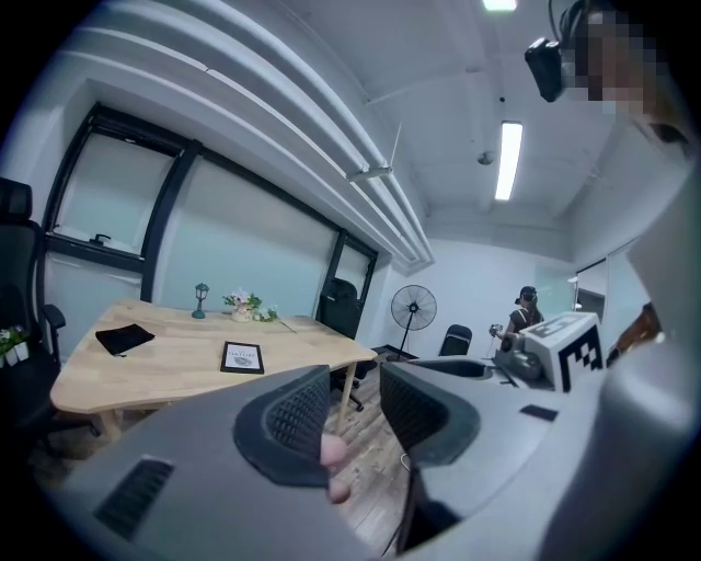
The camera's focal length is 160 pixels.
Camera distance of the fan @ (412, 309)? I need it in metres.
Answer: 2.785
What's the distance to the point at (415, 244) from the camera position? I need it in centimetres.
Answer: 244.3
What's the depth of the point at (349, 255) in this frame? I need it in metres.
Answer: 2.279
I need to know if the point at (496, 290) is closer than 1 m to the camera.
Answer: no
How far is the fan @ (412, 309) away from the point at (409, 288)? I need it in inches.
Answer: 14.9
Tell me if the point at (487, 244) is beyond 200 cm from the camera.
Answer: yes
